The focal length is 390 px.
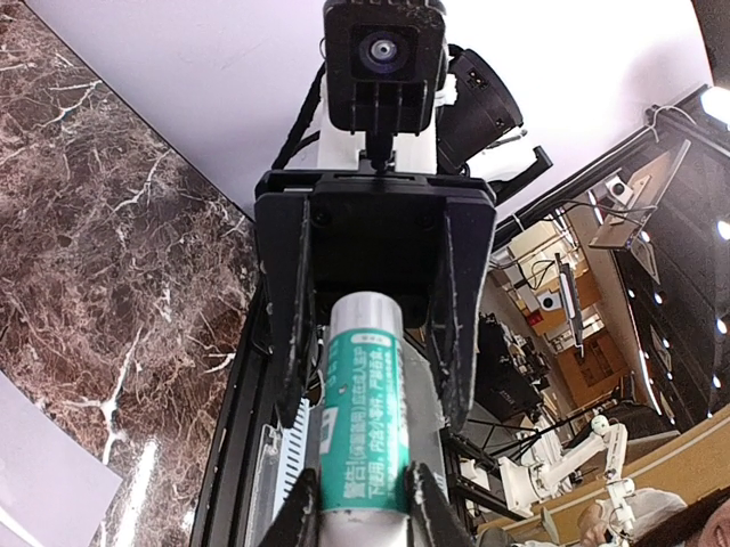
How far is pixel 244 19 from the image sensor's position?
51.0cm

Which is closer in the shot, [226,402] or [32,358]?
[32,358]

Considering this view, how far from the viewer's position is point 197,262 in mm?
487

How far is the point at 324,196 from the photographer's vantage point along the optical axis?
15.0 cm

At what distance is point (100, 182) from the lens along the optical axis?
1.326ft

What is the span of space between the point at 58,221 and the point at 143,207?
13.1 cm

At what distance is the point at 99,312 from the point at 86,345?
0.04m

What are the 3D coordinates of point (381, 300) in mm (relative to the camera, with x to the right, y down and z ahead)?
(8, 8, 119)

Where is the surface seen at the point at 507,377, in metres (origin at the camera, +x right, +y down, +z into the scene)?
(1.331, 0.903, 3.187)

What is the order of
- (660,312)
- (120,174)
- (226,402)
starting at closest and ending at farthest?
(226,402) → (120,174) → (660,312)

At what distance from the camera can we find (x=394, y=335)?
114mm

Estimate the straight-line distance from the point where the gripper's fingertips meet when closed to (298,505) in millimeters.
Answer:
26

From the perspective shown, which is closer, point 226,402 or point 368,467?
point 368,467

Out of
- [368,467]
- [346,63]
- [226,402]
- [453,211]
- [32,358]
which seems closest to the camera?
[368,467]

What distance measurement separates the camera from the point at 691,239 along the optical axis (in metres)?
3.27

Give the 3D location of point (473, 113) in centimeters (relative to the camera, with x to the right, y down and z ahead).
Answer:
(6.8, -9.3, 20.6)

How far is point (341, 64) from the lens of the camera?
0.12m

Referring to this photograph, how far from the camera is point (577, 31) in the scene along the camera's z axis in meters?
0.49

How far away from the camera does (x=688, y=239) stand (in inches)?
131.56

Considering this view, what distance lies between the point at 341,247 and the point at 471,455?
2.627ft

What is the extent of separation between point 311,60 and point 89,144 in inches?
13.95

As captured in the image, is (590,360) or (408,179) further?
(590,360)

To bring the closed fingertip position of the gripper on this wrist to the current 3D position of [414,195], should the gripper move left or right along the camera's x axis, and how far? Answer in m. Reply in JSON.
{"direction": "right", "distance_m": 0.021}

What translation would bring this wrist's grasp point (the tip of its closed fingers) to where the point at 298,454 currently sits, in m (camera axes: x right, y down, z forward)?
(-0.071, 0.163, 0.345)

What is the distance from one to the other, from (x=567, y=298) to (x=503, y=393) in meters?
3.01

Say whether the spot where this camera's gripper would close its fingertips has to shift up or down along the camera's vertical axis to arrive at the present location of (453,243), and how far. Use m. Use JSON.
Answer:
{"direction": "up", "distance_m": 0.065}

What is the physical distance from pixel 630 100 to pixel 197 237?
0.78 meters
